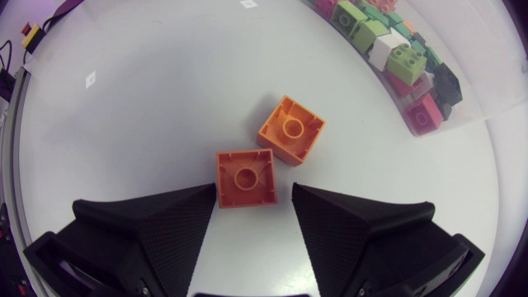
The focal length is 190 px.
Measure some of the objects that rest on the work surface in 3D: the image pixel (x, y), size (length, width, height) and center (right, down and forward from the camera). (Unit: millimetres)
orange toy block: [291, 130]; [35, 33, 23]; [16, -9, 122] mm

